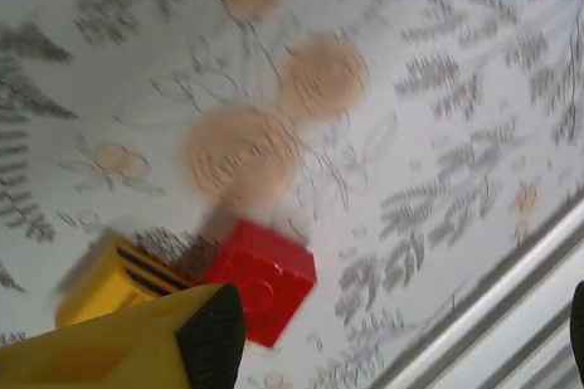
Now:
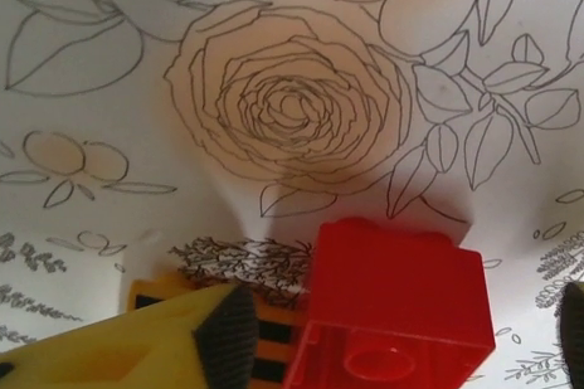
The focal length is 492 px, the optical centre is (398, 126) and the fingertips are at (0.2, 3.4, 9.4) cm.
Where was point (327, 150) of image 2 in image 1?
[253, 182]
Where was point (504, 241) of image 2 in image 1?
[324, 256]
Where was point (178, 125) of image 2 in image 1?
[186, 154]
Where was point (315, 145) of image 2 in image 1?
[248, 178]
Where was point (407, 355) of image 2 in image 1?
[270, 290]
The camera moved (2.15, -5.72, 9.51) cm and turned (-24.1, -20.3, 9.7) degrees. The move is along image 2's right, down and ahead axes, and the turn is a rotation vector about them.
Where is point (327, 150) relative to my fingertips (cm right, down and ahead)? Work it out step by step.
Same point in image 1: (253, 182)
Lens distortion: small
Without the rotation = (253, 182) rotated by (24.1, 20.3, -9.7) degrees = (425, -20)
Shift in y = -20 − 150 = -170 px
Pixels from centre = -20 − 126 = -146 px
Depth = (focal length × move down − pixels from centre × move ahead) ÷ shift = (492 × (-5.72) − (-146) × 9.51) ÷ (-170) = (-2814.24 − (-1388.46)) ÷ (-170) = -1425.78 ÷ (-170) = 8.4 cm
Right of the camera = (x − centre x) × depth ÷ focal length = (327 − 398) × 8.4 ÷ 492 = -1.2 cm
Down from the camera = (y − centre y) × depth ÷ focal length = (150 − 126) × 8.4 ÷ 492 = 0.4 cm
From the fingertips = (right, down, depth) − fingertips = (-1.2, 0.4, 8.4) − (0.2, 3.4, 9.4) = (-1.4, -3.0, -1.0) cm
Would the fingertips close on that exact spot? no
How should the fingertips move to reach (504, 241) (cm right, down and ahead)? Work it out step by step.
Same point in image 1: (324, 256)
Lens distortion: small
Without the rotation = (324, 256) rotated by (24.1, 20.3, -9.7) degrees = (507, 40)
Shift in y = 40 − 241 = -201 px
Pixels from centre = 40 − 126 = -86 px
Depth = (focal length × move down − pixels from centre × move ahead) ÷ shift = (492 × (-5.72) − (-86) × 9.51) ÷ (-201) = (-2814.24 − (-817.86)) ÷ (-201) = -1996.38 ÷ (-201) = 9.9 cm
Right of the camera = (x − centre x) × depth ÷ focal length = (504 − 398) × 9.9 ÷ 492 = 2.1 cm
Down from the camera = (y − centre y) × depth ÷ focal length = (241 − 126) × 9.9 ÷ 492 = 2.3 cm
From the fingertips = (right, down, depth) − fingertips = (2.1, 2.3, 9.9) − (0.2, 3.4, 9.4) = (1.9, -1.1, 0.5) cm
Would the fingertips close on that exact spot? maybe
